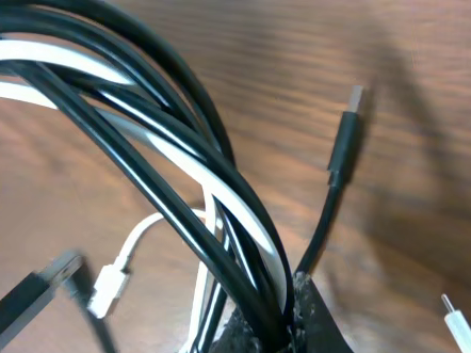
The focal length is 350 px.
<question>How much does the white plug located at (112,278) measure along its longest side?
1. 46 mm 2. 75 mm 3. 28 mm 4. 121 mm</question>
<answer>3.</answer>
